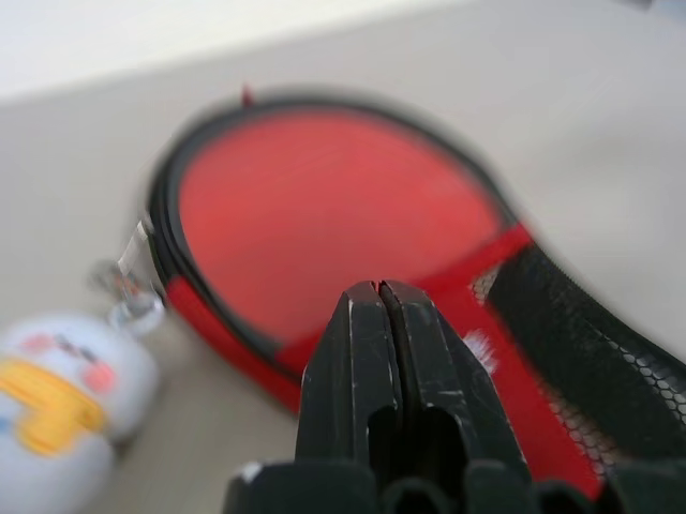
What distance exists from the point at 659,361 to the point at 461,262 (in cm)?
7.9

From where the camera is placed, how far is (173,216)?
182mm

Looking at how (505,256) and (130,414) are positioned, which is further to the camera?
(505,256)

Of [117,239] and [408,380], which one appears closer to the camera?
[408,380]

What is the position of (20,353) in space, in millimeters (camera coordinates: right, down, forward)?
(-90, 26, 118)

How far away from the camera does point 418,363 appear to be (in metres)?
0.065

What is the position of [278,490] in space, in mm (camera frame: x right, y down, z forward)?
(-7, 26, 48)

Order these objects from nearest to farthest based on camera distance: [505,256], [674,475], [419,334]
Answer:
[674,475], [419,334], [505,256]

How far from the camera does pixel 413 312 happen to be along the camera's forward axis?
75mm

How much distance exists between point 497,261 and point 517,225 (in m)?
0.031

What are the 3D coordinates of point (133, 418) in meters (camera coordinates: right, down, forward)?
(-0.064, 0.049, 0.131)

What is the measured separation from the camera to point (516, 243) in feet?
0.606

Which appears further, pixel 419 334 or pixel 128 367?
pixel 128 367

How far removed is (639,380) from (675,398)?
0.45 inches

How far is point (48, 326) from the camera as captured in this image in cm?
12.8

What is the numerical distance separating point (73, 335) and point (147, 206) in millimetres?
84

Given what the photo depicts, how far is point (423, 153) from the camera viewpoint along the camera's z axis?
235mm

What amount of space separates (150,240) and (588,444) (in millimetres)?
180

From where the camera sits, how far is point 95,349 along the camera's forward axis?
128 mm

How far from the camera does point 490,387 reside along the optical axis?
0.065 metres

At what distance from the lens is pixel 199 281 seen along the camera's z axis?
16.0 centimetres

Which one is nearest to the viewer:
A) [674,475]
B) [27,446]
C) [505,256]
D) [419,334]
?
[674,475]

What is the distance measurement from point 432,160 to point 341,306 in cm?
17.2
